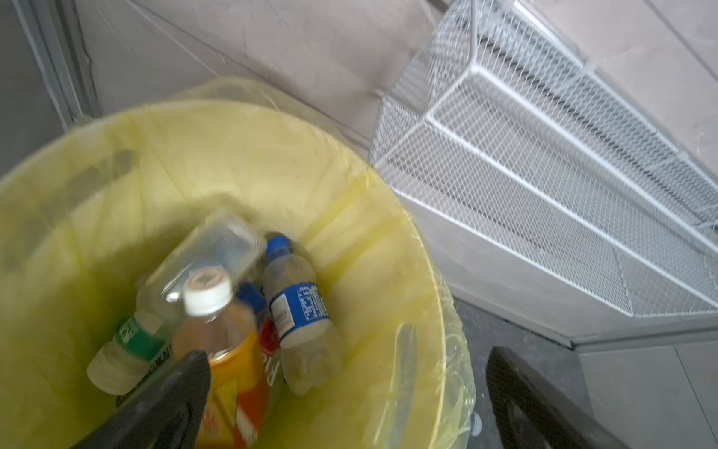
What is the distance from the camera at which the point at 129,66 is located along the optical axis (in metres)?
0.343

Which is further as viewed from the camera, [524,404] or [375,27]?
[375,27]

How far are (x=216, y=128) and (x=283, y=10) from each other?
146 mm

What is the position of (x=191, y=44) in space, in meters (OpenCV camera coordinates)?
(-0.191, -0.192, 0.308)

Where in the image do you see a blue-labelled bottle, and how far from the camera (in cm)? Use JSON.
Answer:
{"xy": [299, 311], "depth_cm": 30.2}

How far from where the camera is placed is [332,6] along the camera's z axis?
0.849ft

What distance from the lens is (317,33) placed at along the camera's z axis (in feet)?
0.917

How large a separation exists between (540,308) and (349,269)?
2.028 feet

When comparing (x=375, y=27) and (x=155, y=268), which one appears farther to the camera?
(x=155, y=268)

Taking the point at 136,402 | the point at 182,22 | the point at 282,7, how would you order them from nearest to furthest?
the point at 136,402 → the point at 282,7 → the point at 182,22

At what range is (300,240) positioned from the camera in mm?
345

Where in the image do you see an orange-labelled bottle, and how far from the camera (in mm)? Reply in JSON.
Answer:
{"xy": [224, 350], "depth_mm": 225}

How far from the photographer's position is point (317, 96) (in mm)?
338

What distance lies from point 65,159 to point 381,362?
248 millimetres

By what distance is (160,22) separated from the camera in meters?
0.293

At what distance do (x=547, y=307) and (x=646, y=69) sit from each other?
0.569m

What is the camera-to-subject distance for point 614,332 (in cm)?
76.3

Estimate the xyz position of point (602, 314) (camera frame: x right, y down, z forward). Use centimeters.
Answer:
(56.3, 19.1, 69.8)

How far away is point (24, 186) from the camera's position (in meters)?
0.133

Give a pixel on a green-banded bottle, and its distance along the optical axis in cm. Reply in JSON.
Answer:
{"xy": [135, 338], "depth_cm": 25.8}
